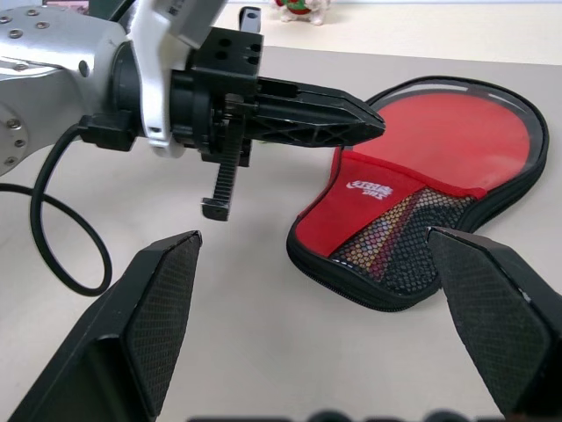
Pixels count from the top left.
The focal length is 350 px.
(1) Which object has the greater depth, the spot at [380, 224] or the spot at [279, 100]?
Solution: The spot at [380, 224].
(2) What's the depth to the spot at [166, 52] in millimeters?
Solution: About 153 mm.
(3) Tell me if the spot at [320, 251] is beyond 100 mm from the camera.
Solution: Yes.
